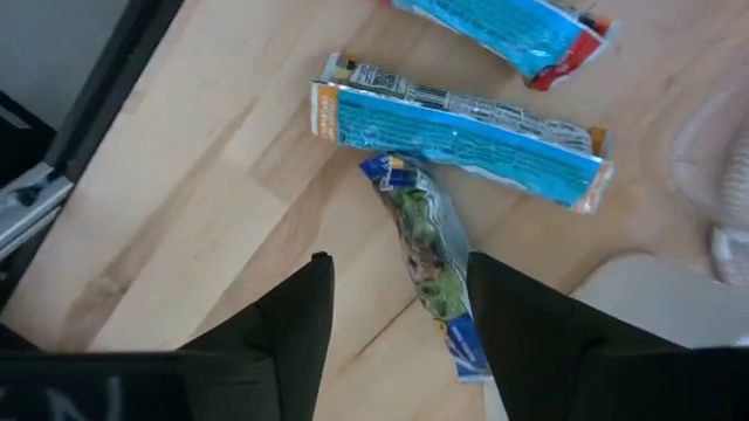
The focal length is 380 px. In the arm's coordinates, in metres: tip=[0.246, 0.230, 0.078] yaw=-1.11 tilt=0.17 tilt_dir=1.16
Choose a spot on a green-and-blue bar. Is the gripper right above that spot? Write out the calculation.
Green-and-blue bar: pixel (431, 252)
Where the gripper would land: (412, 218)
Offset right in the picture ≈ 0.009 m
Offset up in the picture ≈ -0.014 m
Picture right, in the arm's axes = (cos(yaw), sin(yaw)) = (cos(-1.11), sin(-1.11)) = (0.445, -0.896)
Picture up, in the arm's axes = (-sin(yaw), cos(yaw)) = (0.896, 0.445)
Move = offset right · picture right + offset up · picture up = 0.009 · (0.445, -0.896) + (-0.014) · (0.896, 0.445) = (-0.009, -0.014) m
Target = tip + move = (0.246, 0.230) + (-0.009, -0.014) = (0.237, 0.216) m
Length of the move = √((-0.009)² + (-0.014)²) = 0.017 m
Lined up (within 0.02 m)? 0.017 < 0.02, so yes
